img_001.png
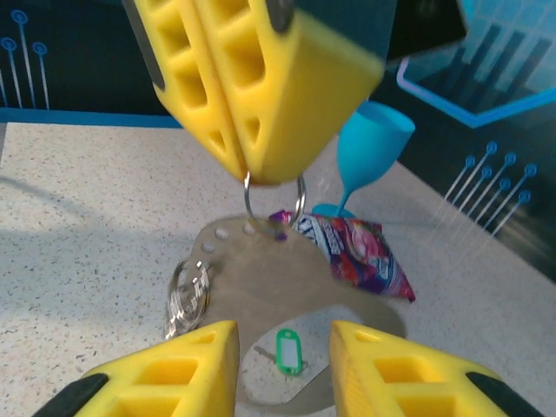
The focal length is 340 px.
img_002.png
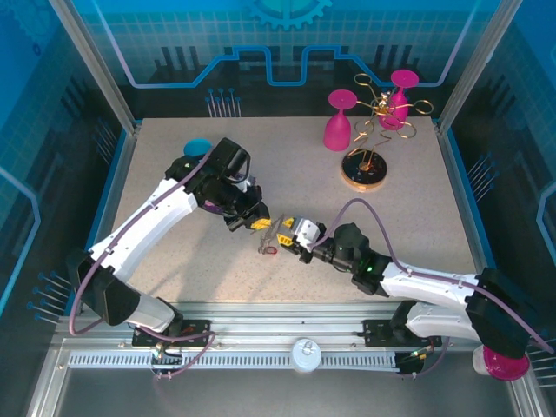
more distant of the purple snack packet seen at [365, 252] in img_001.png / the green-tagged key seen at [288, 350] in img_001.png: purple snack packet
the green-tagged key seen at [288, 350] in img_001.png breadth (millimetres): 23
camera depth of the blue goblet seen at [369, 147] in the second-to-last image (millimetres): 393
